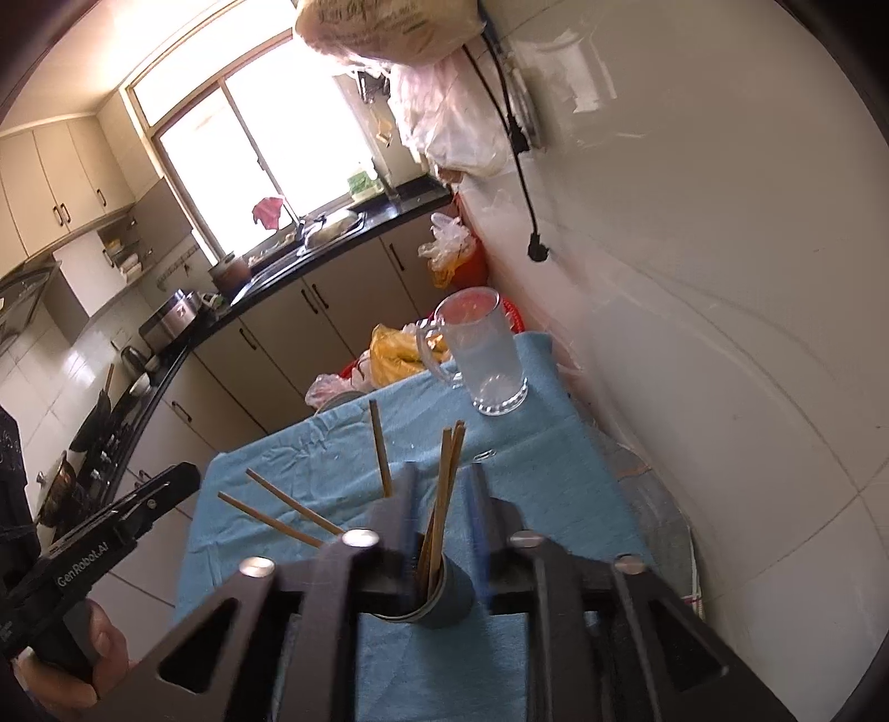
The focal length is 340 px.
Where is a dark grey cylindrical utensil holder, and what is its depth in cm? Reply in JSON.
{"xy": [452, 600], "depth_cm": 24.2}
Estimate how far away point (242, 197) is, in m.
1.496
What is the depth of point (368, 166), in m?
1.516
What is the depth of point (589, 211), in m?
0.347
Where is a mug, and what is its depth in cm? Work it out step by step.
Location: (495, 372)
Opposite edges: (449, 296), (490, 415)
Size in pixels = sqrt((490 - 449)^2 + (415 - 296)^2) = 126 px
Physical size ≈ 16.7 cm
Depth = focal length * physical size / size in pixels = 340 * 16.7 / 126 = 45.1 cm
